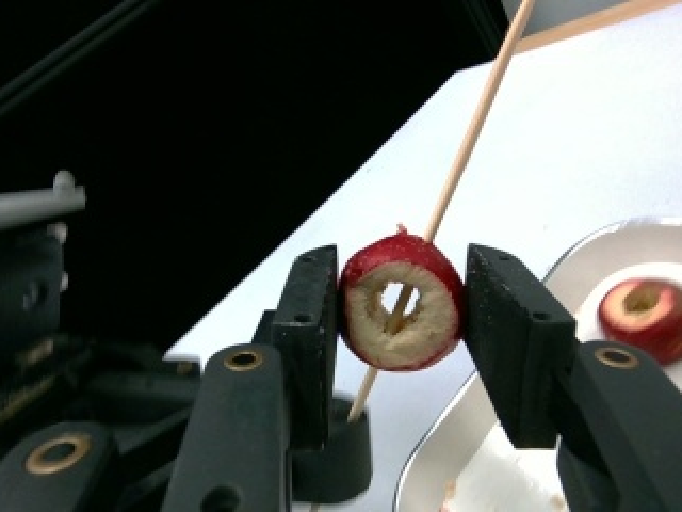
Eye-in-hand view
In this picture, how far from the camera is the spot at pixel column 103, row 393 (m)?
0.141
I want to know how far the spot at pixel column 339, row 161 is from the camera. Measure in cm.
138.0
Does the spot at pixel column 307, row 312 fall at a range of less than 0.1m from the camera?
Yes.
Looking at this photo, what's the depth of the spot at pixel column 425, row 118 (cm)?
50.5
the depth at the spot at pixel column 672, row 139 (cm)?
22.4
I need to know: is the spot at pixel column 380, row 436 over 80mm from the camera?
Yes.
